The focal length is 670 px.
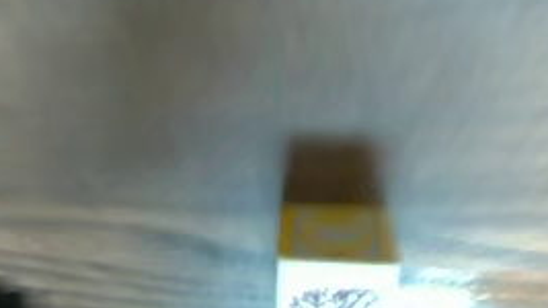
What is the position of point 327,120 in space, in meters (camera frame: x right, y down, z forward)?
(0.015, -0.010, 0.187)

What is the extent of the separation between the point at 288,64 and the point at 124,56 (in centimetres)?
4.6

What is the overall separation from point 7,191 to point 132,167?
1.56 inches

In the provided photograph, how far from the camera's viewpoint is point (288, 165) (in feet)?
0.632

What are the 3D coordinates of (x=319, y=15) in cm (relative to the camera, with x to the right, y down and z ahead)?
(1.2, -3.7, 17.6)

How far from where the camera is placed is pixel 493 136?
0.186 metres

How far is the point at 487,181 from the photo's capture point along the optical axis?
19.1 centimetres

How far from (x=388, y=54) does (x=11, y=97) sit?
0.107 m

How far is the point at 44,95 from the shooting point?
0.189 m

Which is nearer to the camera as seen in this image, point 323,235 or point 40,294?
point 323,235

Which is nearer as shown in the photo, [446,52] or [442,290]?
[446,52]

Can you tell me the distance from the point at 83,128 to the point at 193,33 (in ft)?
0.143

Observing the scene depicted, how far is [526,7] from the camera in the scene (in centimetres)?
17.1

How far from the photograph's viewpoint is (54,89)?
0.618 ft

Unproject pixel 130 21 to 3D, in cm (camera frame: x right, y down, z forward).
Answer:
(-3.9, -3.6, 17.9)

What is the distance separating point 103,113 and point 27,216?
42mm

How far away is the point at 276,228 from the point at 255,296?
24 millimetres

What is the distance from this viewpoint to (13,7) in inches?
7.08

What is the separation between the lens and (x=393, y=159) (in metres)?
0.190

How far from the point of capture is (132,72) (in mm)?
185

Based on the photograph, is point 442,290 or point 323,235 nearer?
point 323,235
